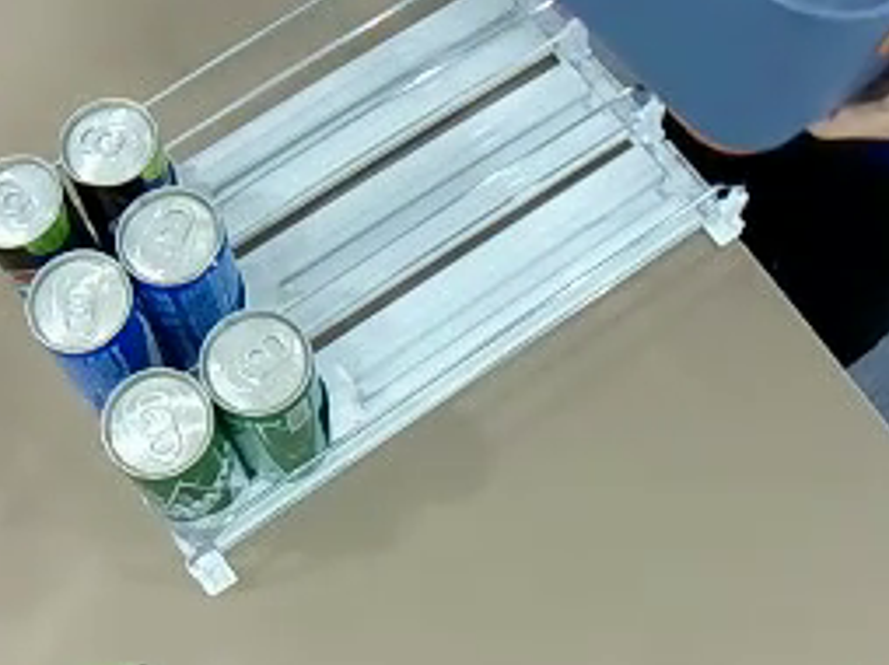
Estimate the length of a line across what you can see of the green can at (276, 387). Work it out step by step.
Actual span ≈ 4.6 cm
Edges: (222, 414), (313, 369)
Span in the image = √((313 − 222)² + (414 − 369)²) = 102 px
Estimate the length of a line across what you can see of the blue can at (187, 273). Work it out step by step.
Actual span ≈ 4.8 cm
Edges: (138, 293), (233, 255)
Span in the image = √((233 − 138)² + (293 − 255)²) = 102 px
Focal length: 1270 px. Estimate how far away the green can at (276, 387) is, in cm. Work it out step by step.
Depth = focal length × actual span ÷ span in the image = 1270 × 4.6 ÷ 102 = 57.3 cm
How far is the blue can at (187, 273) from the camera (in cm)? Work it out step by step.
Depth = focal length × actual span ÷ span in the image = 1270 × 4.8 ÷ 102 = 59.8 cm
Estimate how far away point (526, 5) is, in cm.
79.6
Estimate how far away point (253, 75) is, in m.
0.779
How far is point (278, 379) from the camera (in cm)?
56.7
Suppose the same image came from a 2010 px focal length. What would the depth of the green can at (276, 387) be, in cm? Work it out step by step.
Depth = focal length × actual span ÷ span in the image = 2010 × 4.6 ÷ 102 = 90.6 cm
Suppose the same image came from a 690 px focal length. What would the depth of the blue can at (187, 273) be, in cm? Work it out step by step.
Depth = focal length × actual span ÷ span in the image = 690 × 4.8 ÷ 102 = 32.5 cm
